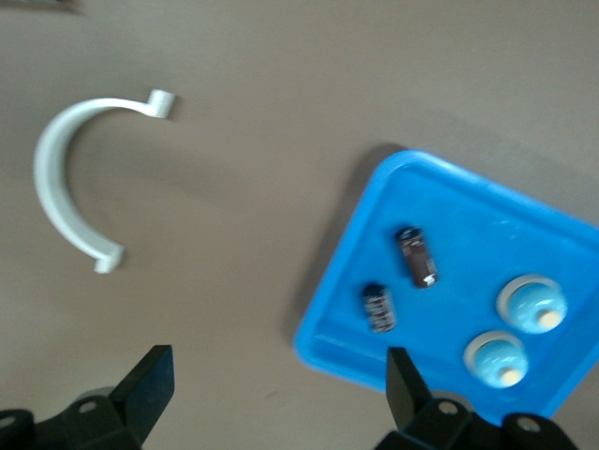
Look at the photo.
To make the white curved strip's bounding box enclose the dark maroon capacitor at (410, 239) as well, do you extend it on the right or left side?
Right
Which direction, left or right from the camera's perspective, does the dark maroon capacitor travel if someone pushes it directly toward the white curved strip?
Left
